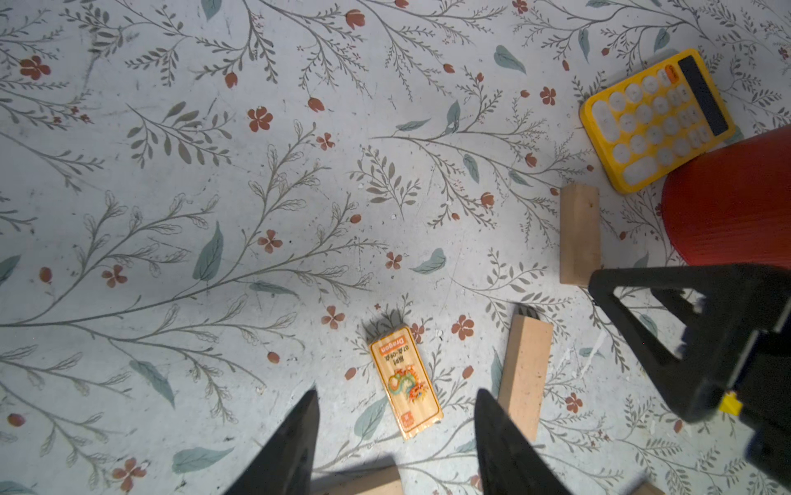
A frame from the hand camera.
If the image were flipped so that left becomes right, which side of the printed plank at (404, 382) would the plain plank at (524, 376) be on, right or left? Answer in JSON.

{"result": "left"}

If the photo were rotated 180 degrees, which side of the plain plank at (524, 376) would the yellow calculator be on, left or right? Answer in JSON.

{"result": "left"}

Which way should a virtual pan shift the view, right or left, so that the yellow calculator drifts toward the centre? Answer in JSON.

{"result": "right"}

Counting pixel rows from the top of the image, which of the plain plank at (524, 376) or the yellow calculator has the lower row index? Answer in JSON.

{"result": "the yellow calculator"}

